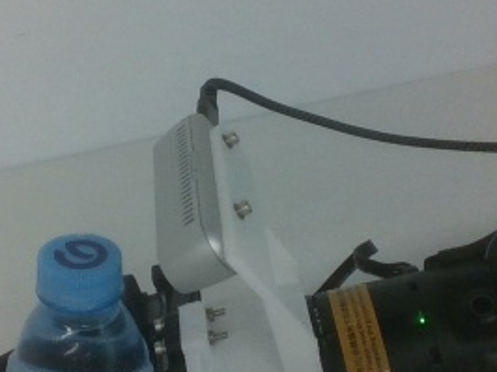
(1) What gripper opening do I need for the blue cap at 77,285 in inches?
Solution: 1.2 inches
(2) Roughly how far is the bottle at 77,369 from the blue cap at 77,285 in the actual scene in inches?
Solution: 1.2 inches
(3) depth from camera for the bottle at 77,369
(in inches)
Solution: 12.4 inches
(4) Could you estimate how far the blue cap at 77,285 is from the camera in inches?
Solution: 12.3 inches
